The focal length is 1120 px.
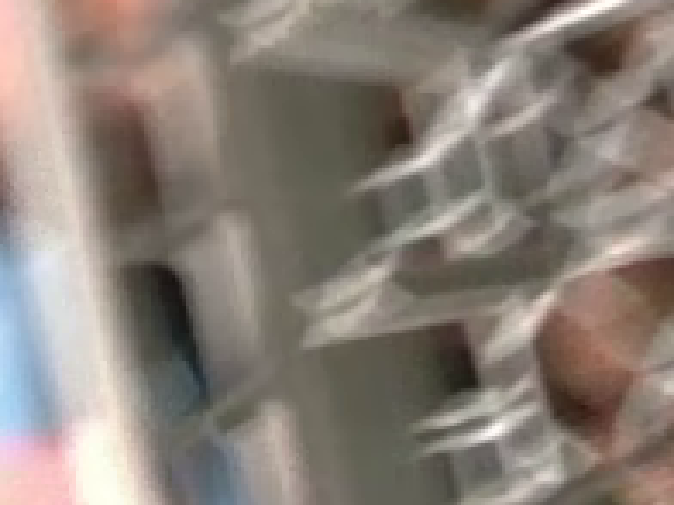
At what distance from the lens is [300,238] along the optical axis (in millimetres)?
255

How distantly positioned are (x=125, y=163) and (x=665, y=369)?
0.12 m

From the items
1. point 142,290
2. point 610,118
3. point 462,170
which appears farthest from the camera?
point 462,170

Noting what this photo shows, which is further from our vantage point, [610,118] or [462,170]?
[462,170]

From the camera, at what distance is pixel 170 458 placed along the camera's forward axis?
0.711 feet

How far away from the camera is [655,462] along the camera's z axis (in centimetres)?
25.1

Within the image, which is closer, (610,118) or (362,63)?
(610,118)

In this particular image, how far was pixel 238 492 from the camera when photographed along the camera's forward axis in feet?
0.75

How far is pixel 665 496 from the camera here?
0.25m

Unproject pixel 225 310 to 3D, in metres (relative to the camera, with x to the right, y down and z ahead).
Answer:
(-0.021, 0.012, 0.241)

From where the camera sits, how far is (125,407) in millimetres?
215

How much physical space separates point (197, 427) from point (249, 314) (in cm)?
2.7

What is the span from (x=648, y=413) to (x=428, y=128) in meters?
0.09

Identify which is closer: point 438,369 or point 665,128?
point 665,128

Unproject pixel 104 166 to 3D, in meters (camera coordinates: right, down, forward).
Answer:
(-0.041, -0.016, 0.222)

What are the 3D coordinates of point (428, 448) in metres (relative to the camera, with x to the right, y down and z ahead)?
(0.022, 0.046, 0.270)

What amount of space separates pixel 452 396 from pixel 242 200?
7.1 centimetres

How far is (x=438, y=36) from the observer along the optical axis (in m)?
0.27

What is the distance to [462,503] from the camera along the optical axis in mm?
271

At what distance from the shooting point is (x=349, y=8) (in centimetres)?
28.4

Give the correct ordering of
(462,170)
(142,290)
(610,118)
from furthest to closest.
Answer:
(462,170)
(610,118)
(142,290)

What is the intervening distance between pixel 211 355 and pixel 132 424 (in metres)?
0.03
